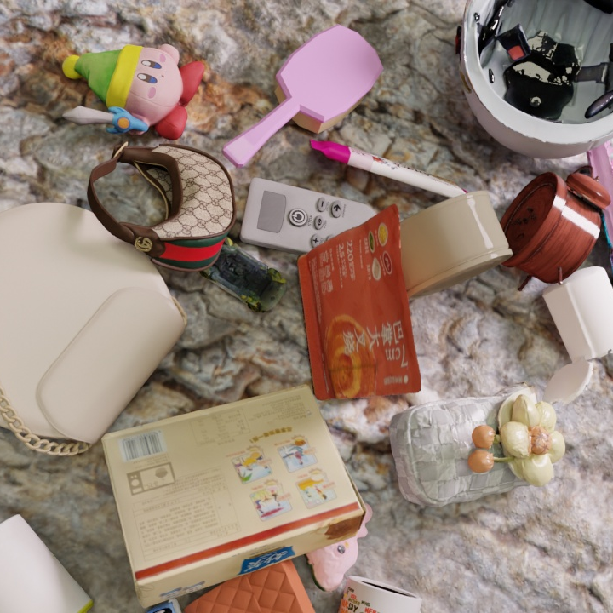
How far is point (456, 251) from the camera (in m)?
0.815
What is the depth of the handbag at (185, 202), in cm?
78.1
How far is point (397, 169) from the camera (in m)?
0.887
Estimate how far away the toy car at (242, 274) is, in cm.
82.8
